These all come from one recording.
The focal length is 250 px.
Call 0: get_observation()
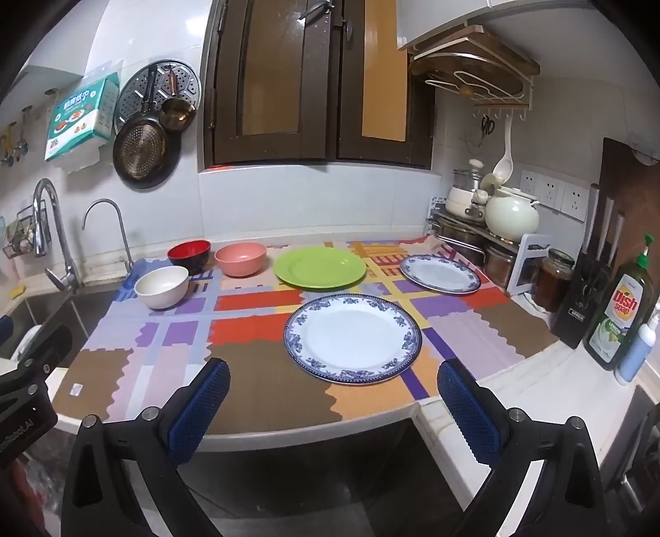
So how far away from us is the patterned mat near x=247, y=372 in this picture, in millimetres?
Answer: 332 mm
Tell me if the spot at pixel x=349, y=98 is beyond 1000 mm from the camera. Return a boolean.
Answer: False
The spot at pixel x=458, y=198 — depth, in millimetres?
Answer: 671 mm
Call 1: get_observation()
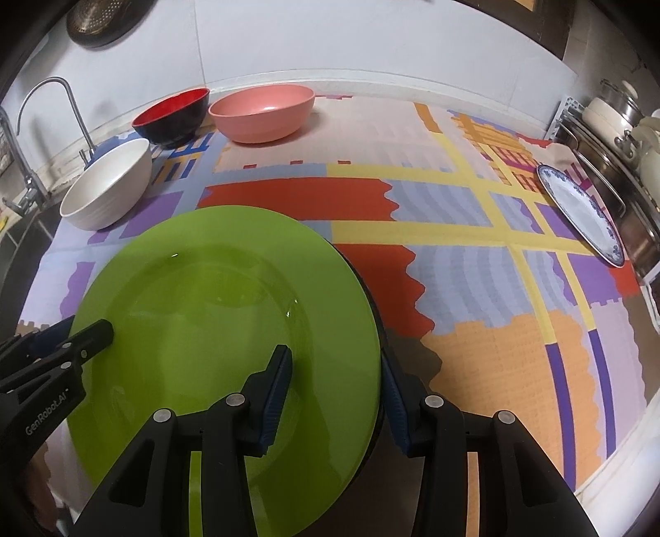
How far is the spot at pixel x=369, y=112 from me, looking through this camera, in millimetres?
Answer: 316 mm
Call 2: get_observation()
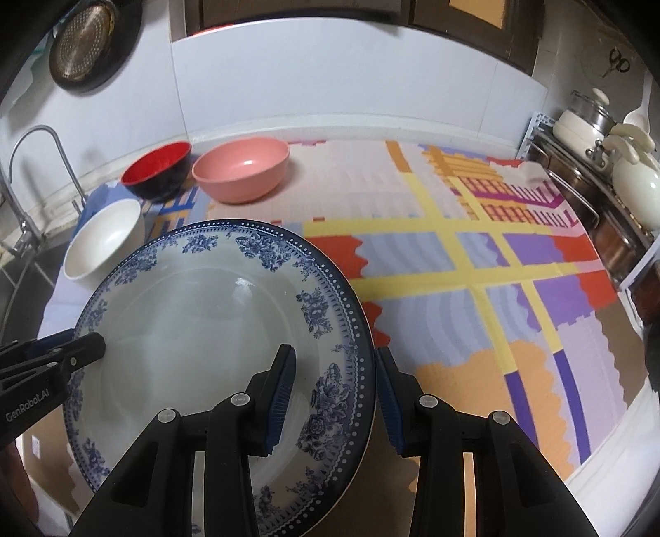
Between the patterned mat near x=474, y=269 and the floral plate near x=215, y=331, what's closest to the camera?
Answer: The floral plate
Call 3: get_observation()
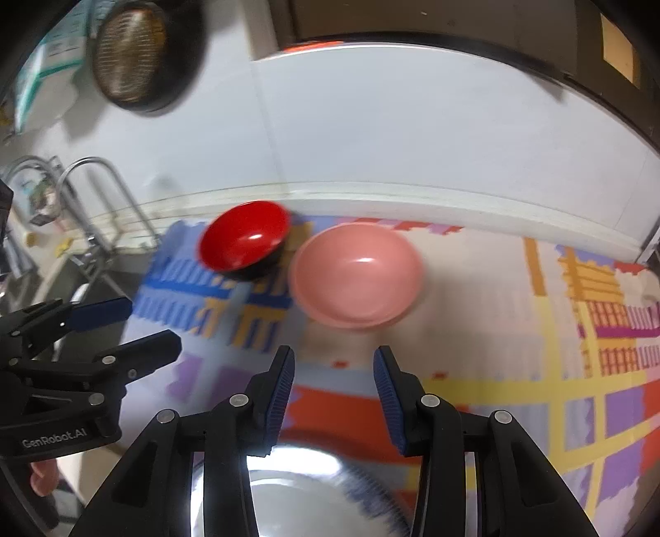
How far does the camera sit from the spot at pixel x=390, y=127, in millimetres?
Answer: 252 mm
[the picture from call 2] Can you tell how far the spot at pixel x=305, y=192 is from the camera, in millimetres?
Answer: 320 mm
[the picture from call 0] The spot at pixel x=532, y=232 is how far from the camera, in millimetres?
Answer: 482 mm
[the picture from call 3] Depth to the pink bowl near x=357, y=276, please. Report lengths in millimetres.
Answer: 290 mm
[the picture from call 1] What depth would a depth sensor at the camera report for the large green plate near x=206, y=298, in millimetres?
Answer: 149 mm
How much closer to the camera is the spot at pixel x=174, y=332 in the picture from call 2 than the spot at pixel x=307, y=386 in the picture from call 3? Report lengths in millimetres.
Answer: 92 mm
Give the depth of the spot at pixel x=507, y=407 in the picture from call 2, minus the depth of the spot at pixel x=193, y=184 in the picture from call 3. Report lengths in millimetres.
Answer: -202 mm
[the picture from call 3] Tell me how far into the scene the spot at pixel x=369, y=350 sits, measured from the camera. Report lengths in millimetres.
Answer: 250 mm
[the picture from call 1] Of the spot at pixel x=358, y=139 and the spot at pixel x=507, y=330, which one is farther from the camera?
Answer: The spot at pixel x=358, y=139
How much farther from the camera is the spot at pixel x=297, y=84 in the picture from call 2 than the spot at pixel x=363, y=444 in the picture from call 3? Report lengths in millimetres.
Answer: 127 mm
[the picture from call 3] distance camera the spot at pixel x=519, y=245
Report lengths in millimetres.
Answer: 291 mm
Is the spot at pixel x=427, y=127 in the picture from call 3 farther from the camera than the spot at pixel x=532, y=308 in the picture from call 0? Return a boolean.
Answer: False
